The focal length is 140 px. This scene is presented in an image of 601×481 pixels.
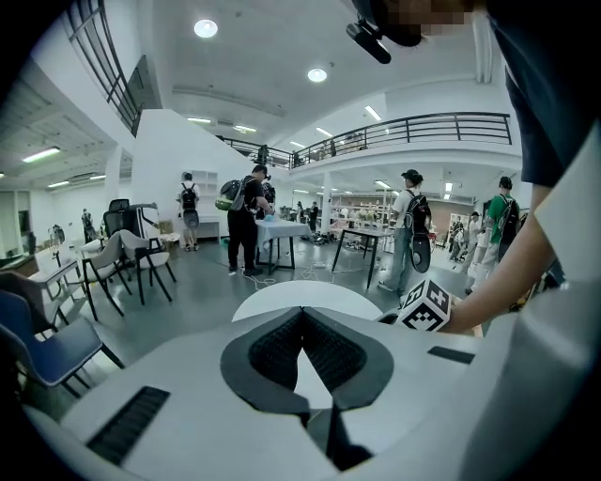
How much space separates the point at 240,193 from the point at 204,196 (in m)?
2.52

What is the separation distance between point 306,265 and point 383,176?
4.55m

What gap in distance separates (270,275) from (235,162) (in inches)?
142.48

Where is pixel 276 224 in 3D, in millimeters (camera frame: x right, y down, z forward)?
(-355, -203, 2031)

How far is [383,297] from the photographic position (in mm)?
1664

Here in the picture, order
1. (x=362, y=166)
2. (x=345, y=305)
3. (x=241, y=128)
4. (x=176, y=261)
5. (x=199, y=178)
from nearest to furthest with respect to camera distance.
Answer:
(x=345, y=305)
(x=176, y=261)
(x=199, y=178)
(x=362, y=166)
(x=241, y=128)

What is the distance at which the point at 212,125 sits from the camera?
6.00 metres

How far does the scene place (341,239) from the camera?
7.283 ft

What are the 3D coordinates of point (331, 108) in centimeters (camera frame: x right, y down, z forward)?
(138.3, -582.0, 499.3)

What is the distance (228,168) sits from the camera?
364.8cm

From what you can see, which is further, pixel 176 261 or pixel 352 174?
pixel 352 174

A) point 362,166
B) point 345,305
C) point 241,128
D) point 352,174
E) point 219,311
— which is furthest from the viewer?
point 241,128

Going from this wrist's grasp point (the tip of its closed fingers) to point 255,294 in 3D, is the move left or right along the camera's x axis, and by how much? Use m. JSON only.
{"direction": "left", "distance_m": 0.185}

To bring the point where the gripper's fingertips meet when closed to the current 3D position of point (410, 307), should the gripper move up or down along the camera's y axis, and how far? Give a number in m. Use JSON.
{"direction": "down", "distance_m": 0.057}

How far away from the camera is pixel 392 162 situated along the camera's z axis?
10.686 feet

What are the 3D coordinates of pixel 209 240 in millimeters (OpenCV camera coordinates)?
(-2733, 59, 3841)

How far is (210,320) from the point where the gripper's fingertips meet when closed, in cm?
149.8

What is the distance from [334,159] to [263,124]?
18.418 feet

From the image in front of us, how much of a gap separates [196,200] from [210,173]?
120.8 cm

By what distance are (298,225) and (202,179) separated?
3159 millimetres

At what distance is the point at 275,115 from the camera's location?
6066 millimetres

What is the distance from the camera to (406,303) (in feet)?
0.69

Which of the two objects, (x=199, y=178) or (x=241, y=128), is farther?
(x=241, y=128)

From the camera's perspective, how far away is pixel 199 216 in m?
3.11

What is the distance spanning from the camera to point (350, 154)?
13.464 feet

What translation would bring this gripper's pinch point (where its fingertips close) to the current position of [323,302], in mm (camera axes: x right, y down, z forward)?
(79, 196, 412)

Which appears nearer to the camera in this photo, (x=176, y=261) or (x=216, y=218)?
(x=176, y=261)
